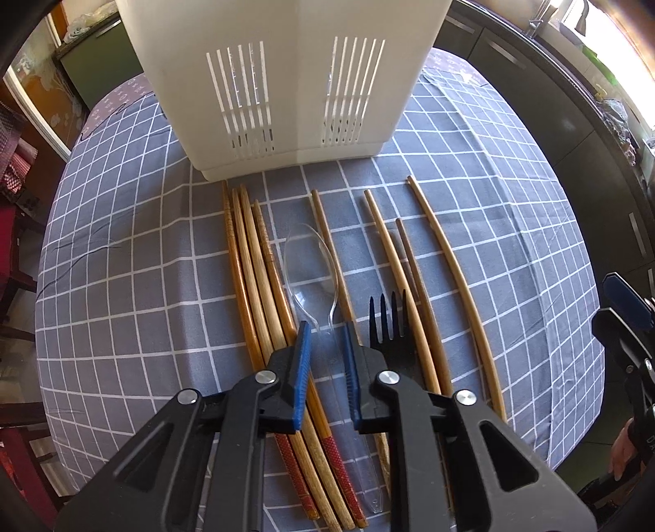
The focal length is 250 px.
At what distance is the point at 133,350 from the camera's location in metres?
0.12

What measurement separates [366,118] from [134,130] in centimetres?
22.7

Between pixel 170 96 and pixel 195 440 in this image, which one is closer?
pixel 195 440

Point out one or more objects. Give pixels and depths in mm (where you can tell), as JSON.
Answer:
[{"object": "black plastic fork", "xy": [394, 348], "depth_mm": 135}, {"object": "white slotted utensil holder", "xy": [286, 82], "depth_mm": 93}, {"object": "clear plastic spoon", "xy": [310, 266]}]

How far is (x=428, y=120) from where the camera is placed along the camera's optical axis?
0.636ft

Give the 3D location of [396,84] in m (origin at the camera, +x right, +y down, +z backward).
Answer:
(0.038, -0.098, -0.105)

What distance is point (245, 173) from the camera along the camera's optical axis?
157 millimetres

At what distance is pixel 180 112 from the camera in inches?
3.55

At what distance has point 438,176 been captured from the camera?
6.82 inches

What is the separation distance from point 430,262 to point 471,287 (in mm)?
36

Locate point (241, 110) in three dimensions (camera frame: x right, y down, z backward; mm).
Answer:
(-42, -79, -103)

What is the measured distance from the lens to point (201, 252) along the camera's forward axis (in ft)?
0.47

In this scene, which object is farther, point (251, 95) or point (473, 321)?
point (473, 321)

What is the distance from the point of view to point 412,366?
0.432 ft

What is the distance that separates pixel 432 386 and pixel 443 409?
72 mm

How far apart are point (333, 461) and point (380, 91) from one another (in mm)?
205

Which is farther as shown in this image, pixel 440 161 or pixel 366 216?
pixel 440 161

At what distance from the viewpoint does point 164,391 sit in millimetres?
116
